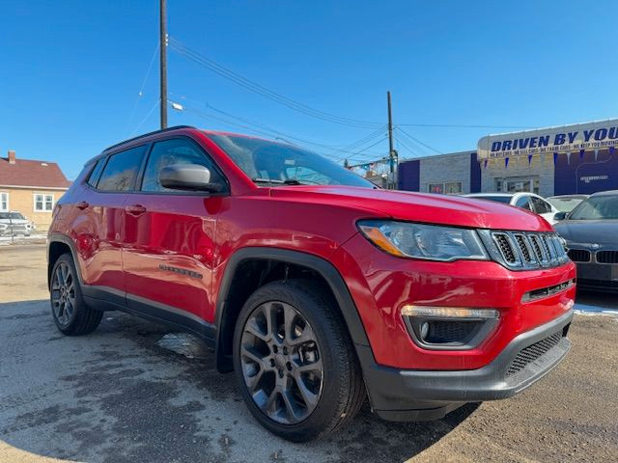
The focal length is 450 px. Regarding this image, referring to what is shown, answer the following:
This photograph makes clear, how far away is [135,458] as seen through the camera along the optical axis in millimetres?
2254

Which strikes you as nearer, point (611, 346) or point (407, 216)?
point (407, 216)

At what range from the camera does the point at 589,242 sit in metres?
5.62

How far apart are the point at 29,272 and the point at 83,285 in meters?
7.00

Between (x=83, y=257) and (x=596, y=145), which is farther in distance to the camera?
(x=596, y=145)

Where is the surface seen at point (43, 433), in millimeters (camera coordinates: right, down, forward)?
(-1486, 1134, 2518)

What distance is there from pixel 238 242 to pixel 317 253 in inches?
23.2

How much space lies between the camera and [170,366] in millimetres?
3631

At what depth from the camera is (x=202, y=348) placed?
4.13 meters

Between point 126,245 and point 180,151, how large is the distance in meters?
0.86

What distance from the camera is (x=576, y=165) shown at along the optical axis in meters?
16.4

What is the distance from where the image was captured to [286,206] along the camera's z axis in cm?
243

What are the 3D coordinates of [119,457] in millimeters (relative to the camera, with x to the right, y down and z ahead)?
(-958, 1143, 2266)

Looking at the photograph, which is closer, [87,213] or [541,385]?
[541,385]

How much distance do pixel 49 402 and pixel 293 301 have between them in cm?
186

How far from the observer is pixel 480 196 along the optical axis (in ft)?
27.9

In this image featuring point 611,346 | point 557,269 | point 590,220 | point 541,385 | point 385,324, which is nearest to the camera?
point 385,324

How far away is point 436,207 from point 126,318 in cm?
439

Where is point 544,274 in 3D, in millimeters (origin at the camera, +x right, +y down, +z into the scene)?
(1188, 217, 2268)

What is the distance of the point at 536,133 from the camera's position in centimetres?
1717

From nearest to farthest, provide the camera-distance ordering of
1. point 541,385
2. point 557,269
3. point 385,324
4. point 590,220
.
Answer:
point 385,324
point 557,269
point 541,385
point 590,220

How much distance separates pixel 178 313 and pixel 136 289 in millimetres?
596

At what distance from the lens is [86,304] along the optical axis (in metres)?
4.19
